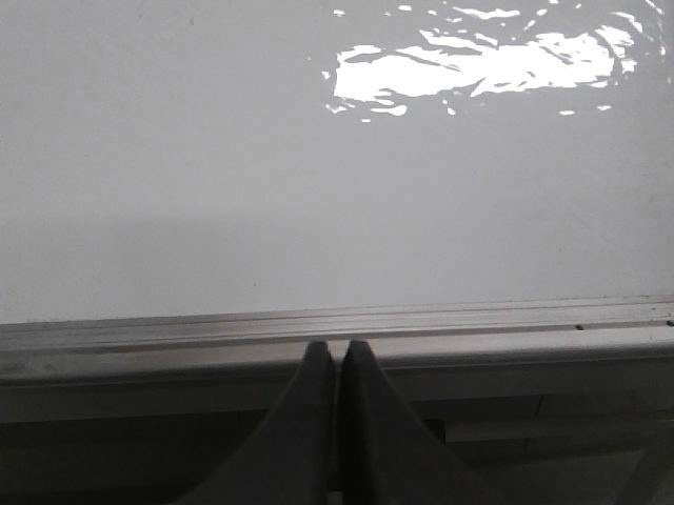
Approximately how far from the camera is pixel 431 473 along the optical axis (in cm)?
6.8

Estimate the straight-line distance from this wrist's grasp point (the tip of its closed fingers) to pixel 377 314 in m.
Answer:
0.077

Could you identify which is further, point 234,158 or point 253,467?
point 234,158

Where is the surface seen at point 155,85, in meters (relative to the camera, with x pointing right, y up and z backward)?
(-0.071, 0.057, -0.205)

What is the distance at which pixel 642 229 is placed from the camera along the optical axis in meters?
0.198

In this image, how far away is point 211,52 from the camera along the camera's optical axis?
0.679 ft

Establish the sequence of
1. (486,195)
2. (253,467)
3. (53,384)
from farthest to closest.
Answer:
(486,195) → (53,384) → (253,467)

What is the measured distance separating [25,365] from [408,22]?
191 mm

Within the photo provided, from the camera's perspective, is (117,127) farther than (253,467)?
Yes

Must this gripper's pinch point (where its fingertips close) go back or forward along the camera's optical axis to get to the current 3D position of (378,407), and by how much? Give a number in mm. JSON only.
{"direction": "back", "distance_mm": 32}

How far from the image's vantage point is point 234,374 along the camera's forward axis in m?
0.181

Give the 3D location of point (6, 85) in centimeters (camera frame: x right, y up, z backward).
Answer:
(-12.9, 5.7, -20.4)

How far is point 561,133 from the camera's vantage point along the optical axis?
20.4cm

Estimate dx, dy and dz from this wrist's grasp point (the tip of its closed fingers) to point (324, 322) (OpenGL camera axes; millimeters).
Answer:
(-4, 0, -73)

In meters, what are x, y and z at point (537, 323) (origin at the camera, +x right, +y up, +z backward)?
(0.072, -0.033, -0.189)

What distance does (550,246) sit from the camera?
19.7 centimetres

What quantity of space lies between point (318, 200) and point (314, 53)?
0.060 metres

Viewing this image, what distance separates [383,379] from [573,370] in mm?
124

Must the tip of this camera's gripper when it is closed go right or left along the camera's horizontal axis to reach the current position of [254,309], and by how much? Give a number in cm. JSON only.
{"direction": "left", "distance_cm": 3.0}

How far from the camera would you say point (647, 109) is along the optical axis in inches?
8.11

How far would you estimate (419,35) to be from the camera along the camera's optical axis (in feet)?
0.687

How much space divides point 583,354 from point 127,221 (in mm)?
173

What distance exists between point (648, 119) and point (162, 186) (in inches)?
7.49

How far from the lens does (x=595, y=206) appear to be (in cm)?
20.0

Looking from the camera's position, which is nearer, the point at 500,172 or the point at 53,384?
the point at 53,384

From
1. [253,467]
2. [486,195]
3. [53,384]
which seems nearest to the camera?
[253,467]

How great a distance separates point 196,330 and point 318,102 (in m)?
0.099
